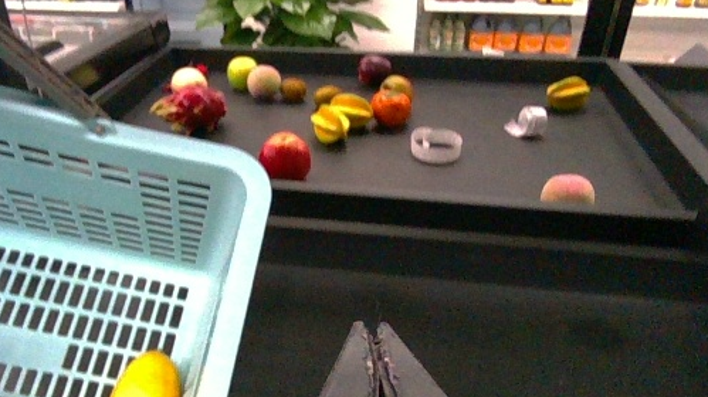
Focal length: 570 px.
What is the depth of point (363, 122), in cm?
116.0
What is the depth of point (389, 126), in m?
1.178
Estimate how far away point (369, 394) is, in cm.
7.9
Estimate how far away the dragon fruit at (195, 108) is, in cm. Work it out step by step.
Physical size ~ 14.1 cm
Endpoints: (155, 114), (224, 105)
Size in the image = sqrt((224 - 155)**2 + (114 - 105)**2) = 70 px
Depth = focal length * physical size / size in the image = 570 * 14.1 / 70 = 114.8 cm
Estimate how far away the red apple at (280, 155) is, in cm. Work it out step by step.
Physical size ~ 9.0 cm
Endpoints: (258, 155), (310, 155)
Size in the image = 310 - 258 = 52 px
Depth = focal length * physical size / size in the image = 570 * 9.0 / 52 = 98.7 cm
